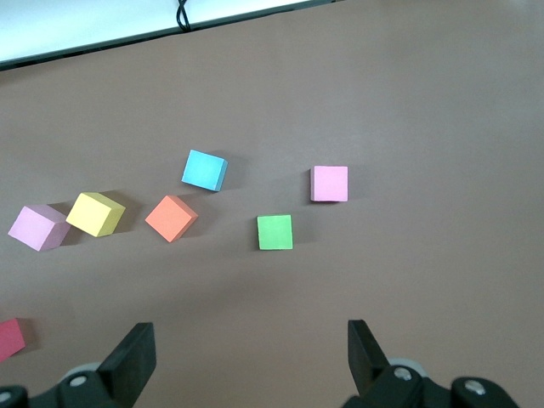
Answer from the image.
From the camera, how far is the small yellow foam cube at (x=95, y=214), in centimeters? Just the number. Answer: 57.7
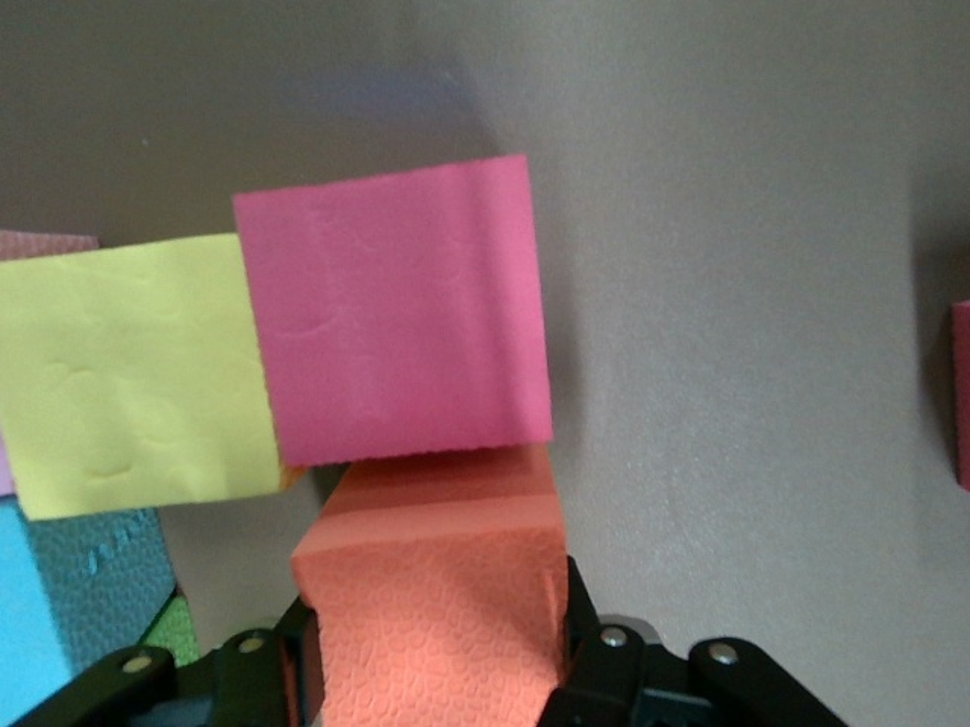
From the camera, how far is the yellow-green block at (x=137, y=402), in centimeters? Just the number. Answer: 12.8
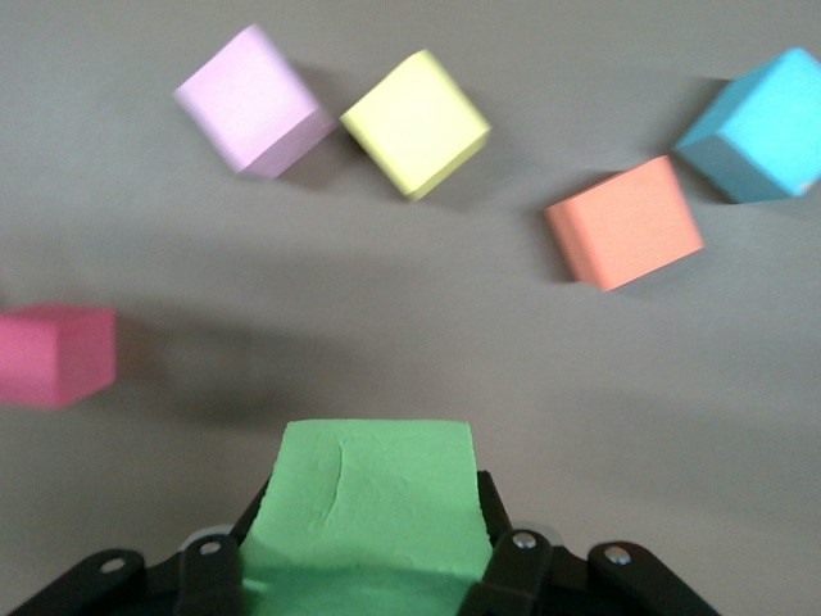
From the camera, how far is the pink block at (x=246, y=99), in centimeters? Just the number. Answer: 29.8
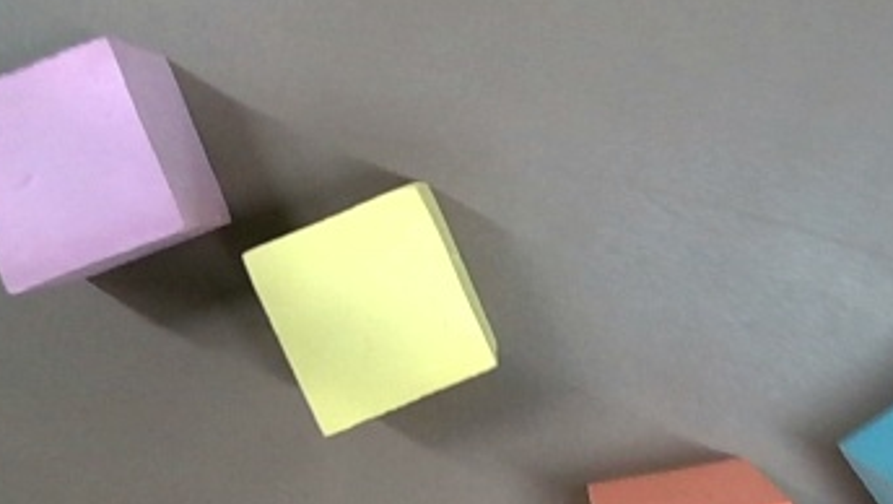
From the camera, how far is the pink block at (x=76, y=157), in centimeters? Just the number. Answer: 30.3
